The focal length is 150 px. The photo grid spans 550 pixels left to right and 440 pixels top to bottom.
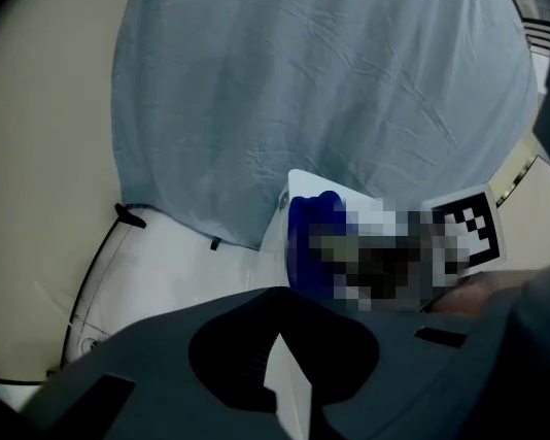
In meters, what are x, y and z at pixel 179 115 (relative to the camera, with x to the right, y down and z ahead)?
(-0.295, -0.307, 0.371)

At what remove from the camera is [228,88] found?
0.326 metres

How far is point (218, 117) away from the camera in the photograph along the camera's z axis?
14.83 inches

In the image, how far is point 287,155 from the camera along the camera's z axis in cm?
43.4

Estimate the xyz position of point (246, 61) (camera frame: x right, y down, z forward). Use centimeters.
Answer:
(-8.0, -40.5, 28.1)

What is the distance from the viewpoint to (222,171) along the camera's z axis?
47.6 centimetres

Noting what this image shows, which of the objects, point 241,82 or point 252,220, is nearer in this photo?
point 241,82

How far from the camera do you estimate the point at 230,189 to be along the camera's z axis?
1.685ft

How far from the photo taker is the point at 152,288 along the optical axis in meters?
0.447

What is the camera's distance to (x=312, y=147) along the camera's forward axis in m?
0.416

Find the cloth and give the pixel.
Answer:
(308,233)

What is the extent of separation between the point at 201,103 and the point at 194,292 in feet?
1.984

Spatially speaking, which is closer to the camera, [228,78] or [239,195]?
[228,78]

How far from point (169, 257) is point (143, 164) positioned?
0.364 m

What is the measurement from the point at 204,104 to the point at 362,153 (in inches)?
19.38

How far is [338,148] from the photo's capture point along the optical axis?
1.346 ft

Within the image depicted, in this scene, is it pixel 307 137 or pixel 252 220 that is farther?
pixel 252 220

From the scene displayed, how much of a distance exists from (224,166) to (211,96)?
0.213 m
